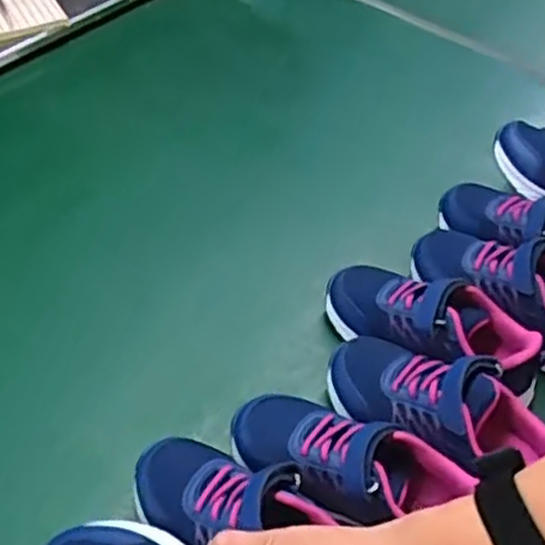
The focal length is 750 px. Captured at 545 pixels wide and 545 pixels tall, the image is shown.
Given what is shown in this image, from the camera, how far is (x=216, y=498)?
45.6cm

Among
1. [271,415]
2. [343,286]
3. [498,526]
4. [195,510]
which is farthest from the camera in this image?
[343,286]

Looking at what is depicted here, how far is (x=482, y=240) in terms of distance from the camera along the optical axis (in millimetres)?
634

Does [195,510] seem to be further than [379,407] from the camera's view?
No

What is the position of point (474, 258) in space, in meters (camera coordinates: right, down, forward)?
(0.163, -0.012, 0.613)

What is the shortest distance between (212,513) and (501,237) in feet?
1.127

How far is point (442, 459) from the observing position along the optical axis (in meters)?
0.480

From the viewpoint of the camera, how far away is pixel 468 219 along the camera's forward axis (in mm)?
646

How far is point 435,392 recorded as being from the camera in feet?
1.666

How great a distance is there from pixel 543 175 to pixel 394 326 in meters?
0.217

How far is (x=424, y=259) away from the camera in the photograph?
2.040 ft

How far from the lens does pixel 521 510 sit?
0.319 metres

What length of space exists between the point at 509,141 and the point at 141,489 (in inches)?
17.56

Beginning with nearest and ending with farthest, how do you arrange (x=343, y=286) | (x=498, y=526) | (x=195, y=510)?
(x=498, y=526) → (x=195, y=510) → (x=343, y=286)

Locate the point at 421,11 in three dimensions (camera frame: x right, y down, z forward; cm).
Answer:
(31.8, -55.9, 162.5)

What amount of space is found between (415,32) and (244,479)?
2.317ft

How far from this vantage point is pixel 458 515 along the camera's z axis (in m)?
0.337

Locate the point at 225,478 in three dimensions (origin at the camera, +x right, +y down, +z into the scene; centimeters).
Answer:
(-2.9, 12.7, 46.5)

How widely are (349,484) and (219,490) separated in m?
0.079

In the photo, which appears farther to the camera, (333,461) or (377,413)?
(377,413)

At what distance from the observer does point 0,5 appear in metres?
0.878

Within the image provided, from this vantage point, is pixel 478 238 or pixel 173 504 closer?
pixel 173 504

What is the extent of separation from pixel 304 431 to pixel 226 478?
0.061 m
